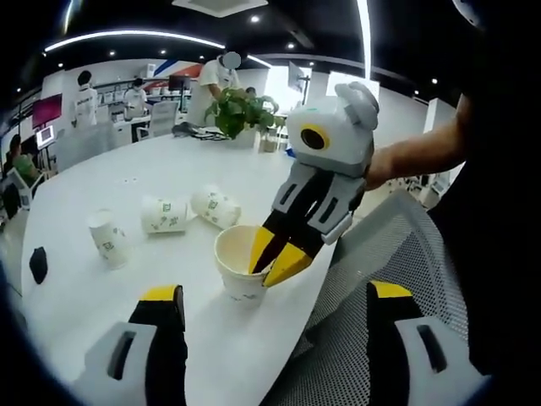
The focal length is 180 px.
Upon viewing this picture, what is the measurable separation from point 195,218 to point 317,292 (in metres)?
0.277

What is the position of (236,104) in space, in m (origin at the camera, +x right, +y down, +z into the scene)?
(-0.173, -0.443, 0.714)

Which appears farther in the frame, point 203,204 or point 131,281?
point 203,204

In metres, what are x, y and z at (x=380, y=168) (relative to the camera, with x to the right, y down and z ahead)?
(0.127, -0.040, 0.184)

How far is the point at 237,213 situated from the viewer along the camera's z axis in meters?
0.339

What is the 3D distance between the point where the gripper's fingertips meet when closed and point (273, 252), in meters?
0.044

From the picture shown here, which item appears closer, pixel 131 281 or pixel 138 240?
pixel 131 281

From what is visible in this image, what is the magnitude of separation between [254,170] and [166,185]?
0.304 m

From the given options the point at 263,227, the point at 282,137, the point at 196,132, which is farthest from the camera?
the point at 196,132

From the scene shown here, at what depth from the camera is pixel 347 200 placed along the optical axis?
151 millimetres

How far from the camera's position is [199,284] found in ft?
0.741

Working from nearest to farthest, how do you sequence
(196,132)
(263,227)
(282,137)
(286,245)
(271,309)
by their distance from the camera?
(286,245)
(263,227)
(271,309)
(282,137)
(196,132)

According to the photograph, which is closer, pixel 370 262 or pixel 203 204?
pixel 370 262

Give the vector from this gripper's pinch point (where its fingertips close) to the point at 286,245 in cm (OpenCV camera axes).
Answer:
(1.4, -1.2, 2.8)

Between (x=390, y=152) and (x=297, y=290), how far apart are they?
238 mm

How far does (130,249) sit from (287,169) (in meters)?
0.592

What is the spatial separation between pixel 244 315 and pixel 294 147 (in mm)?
215

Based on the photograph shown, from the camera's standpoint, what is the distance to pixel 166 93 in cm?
386.2

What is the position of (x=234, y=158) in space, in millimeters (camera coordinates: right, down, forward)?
(-165, -180, 717)

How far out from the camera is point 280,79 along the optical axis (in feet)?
15.647

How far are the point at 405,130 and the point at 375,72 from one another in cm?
194.6

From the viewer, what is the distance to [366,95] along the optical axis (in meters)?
0.116

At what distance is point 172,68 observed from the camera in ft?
12.477

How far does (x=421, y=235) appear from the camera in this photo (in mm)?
181

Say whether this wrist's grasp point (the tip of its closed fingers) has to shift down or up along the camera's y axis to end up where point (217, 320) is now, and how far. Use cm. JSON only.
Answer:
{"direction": "down", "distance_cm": 10.3}

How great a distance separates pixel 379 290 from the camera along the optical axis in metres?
0.084

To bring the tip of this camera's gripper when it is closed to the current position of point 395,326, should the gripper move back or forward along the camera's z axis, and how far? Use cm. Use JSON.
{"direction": "back", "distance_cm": 7.2}
